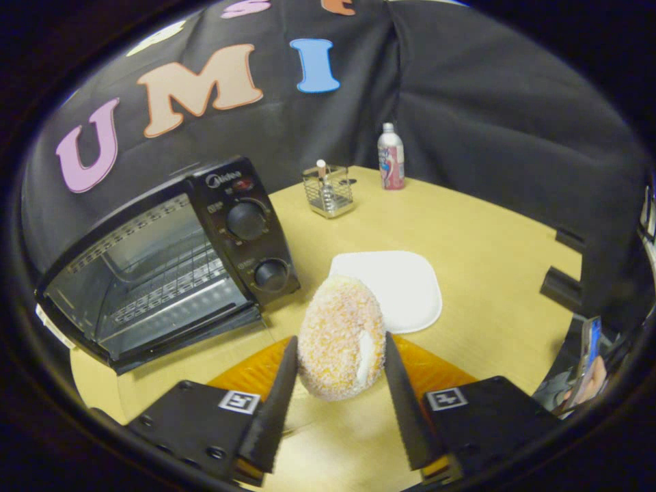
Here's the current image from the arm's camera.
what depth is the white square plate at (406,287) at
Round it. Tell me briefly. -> It's about 26 centimetres away.
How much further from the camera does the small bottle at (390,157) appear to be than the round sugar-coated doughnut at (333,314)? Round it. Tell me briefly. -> Around 36 centimetres deeper.
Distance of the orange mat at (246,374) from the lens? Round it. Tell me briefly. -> The depth is 9 centimetres.
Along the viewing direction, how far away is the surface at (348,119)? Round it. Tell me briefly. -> Roughly 69 centimetres.
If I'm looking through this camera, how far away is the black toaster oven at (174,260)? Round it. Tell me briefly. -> It's roughly 34 centimetres from the lens.
